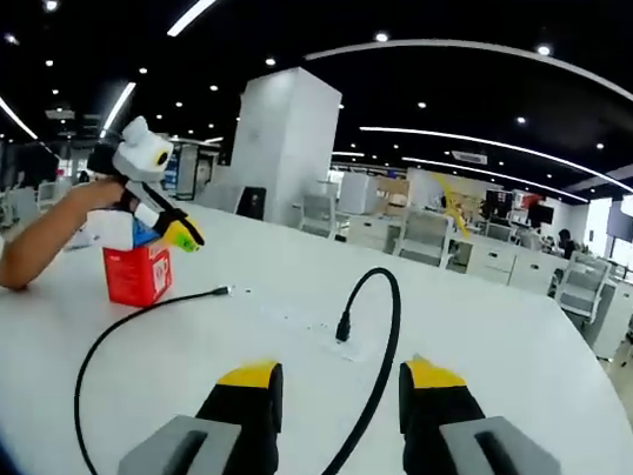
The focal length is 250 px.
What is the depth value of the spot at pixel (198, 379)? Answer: Roughly 8.0 in
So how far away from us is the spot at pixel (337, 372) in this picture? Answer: Roughly 9.9 in
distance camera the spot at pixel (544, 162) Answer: Roughly 151.7 in
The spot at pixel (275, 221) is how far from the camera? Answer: Roughly 114.3 in
